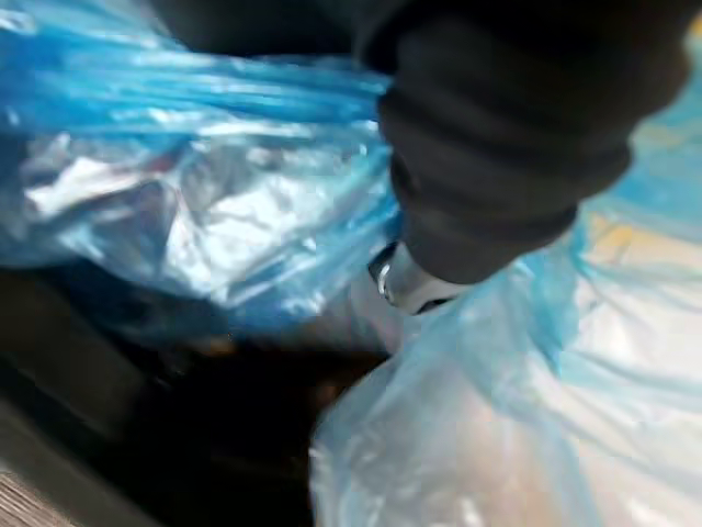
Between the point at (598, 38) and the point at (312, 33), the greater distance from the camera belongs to the point at (312, 33).
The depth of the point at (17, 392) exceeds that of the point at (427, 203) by 31 mm.
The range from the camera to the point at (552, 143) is 54 mm.
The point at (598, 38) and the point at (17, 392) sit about 168 mm from each other.
